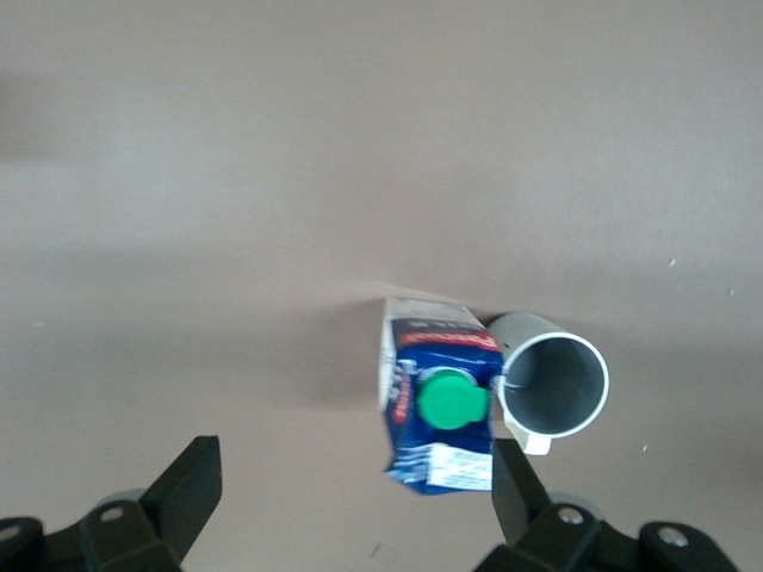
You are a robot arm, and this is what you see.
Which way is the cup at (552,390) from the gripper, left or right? right
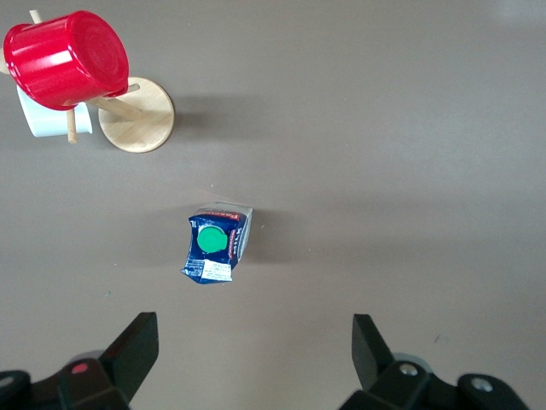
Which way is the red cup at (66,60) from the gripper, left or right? left
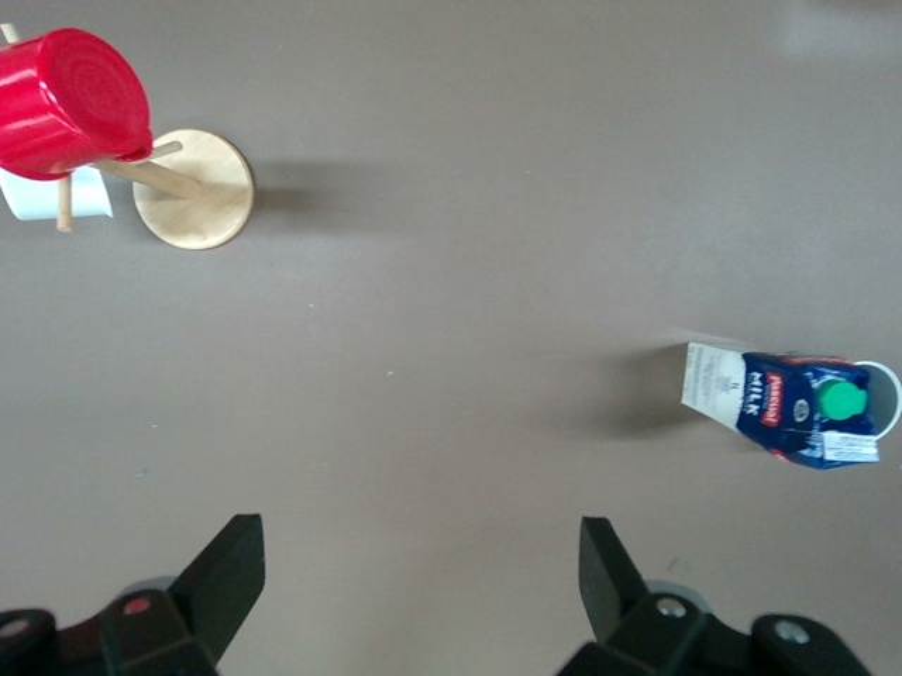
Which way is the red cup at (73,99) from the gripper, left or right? left
